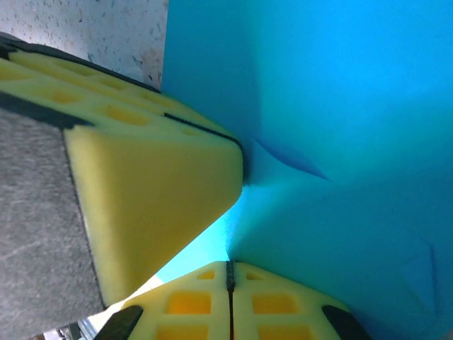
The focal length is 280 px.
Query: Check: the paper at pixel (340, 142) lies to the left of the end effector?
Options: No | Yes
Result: No
